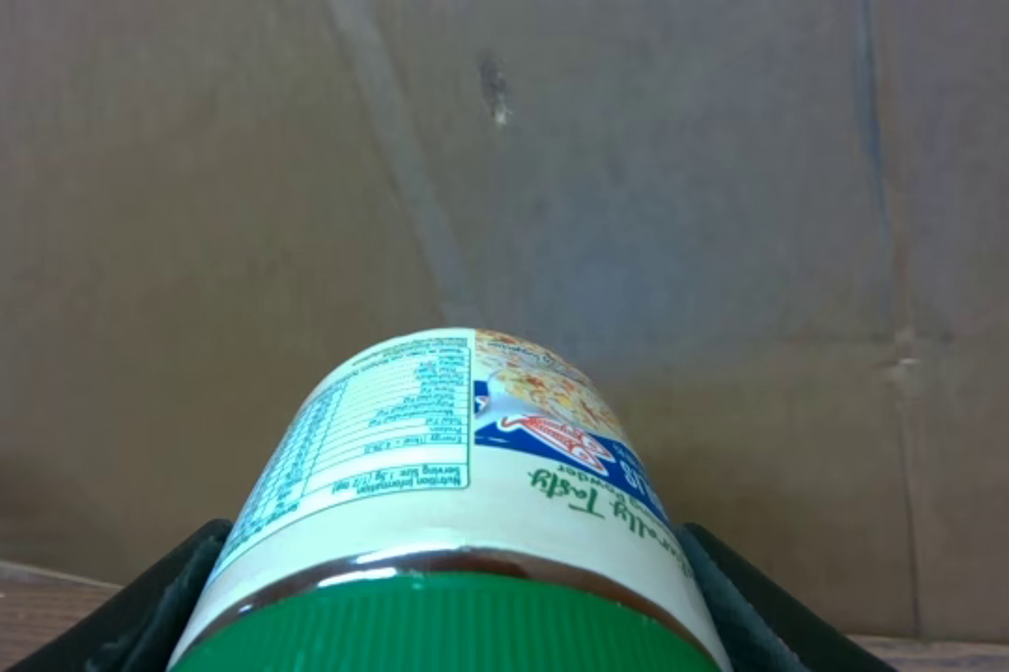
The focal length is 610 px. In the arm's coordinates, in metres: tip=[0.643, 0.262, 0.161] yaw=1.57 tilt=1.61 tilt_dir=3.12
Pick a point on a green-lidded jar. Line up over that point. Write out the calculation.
Green-lidded jar: pixel (453, 540)
Where the gripper would land: (470, 555)
Gap right in the image ~ 0.006 m, after correcting for the viewing angle (in raw pixels, the point is left of the landing spot)
Gap up in the image ~ -0.023 m, after correcting for the viewing angle (in raw pixels, the point is above the landing spot)
Image right, in the arm's axes = (cos(yaw), sin(yaw)) = (cos(1.57), sin(1.57)) = (0.001, 1.000)
Image up, in the arm's axes = (-sin(yaw), cos(yaw)) = (-1.000, 0.001)
Move = gap right * image right + gap up * image up = 0.006 * (0.001, 1.000) + (-0.023) * (-1.000, 0.001) = (0.023, 0.006) m
Target = tip + move = (0.643, 0.262) + (0.023, 0.006) = (0.666, 0.268) m
Length of the move = sqrt(0.023**2 + 0.006**2) = 0.024 m
Lined up to begin with (within 0.02 m)? 0.024 >= 0.02, so no
